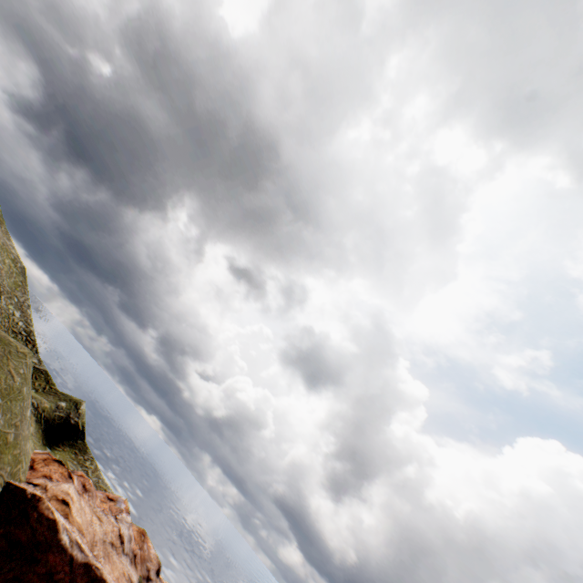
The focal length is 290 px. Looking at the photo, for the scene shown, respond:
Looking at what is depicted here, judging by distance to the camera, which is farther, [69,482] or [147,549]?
[147,549]

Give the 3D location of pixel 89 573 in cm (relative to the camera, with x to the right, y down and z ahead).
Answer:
(-1321, 1845, 1908)

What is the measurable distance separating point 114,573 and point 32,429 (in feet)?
56.7

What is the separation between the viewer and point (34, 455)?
2533cm

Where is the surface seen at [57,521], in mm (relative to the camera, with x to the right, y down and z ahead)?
(-15843, 15596, 19766)

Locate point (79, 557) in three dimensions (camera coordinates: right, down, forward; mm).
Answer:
(-14134, 17721, 19453)

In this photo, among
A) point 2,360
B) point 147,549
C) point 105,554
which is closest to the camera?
point 2,360

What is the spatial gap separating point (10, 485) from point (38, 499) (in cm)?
206

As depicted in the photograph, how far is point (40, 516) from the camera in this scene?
19.3m

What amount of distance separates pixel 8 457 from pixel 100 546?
38.3ft

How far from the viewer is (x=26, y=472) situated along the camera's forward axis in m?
22.5

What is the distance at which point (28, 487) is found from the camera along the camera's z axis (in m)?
20.4

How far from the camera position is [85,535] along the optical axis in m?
23.2

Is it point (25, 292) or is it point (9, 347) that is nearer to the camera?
point (9, 347)

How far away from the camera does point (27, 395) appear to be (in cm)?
2334

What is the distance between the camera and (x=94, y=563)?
64.7 ft

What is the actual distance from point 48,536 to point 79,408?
24.5 meters

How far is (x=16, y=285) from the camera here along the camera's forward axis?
157ft

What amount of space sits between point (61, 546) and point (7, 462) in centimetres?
667

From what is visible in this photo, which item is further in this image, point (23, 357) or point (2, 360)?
point (23, 357)

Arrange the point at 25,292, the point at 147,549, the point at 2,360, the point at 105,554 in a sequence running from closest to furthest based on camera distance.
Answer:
the point at 2,360
the point at 105,554
the point at 147,549
the point at 25,292

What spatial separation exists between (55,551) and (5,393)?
11045mm

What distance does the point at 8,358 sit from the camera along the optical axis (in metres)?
21.9
